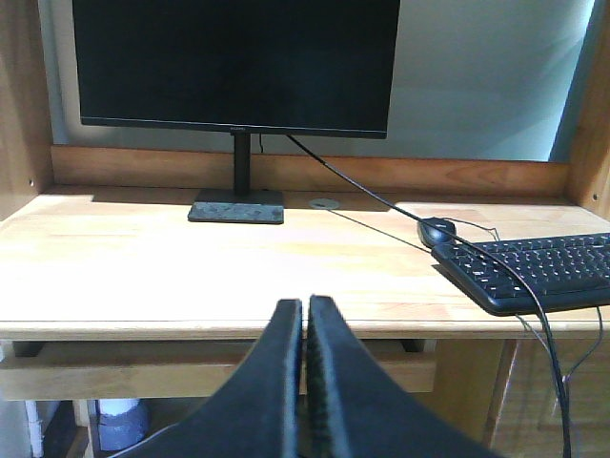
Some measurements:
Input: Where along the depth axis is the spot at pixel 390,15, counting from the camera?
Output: 81.4 cm
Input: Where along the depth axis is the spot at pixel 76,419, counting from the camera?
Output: 116.8 cm
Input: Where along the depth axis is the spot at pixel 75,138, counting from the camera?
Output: 100.2 cm
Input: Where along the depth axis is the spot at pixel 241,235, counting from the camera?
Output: 79.8 cm
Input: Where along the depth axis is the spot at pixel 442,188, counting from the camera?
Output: 110.0 cm
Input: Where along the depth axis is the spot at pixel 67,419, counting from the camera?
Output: 113.6 cm
